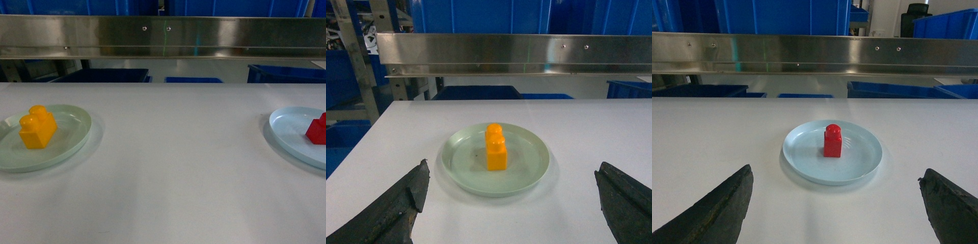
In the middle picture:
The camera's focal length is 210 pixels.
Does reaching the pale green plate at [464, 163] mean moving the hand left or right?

left

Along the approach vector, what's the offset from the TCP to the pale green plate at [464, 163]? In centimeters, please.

18.5 centimeters

